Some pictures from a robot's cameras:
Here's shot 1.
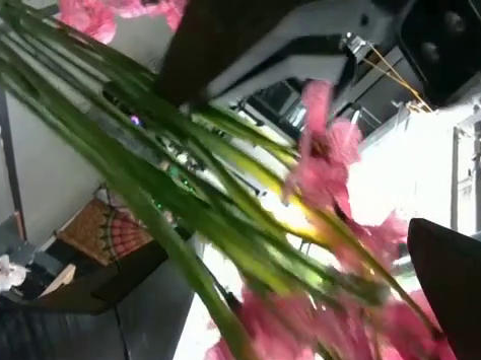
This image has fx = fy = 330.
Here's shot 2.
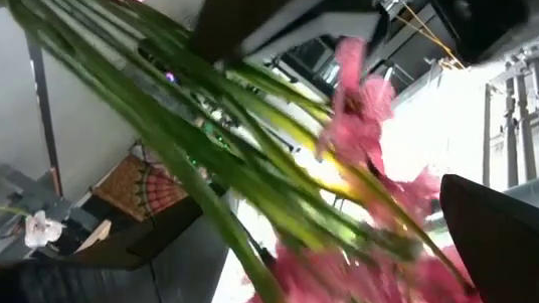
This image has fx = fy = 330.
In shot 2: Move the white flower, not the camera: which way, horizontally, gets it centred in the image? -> right
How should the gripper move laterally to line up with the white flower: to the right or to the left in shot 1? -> left
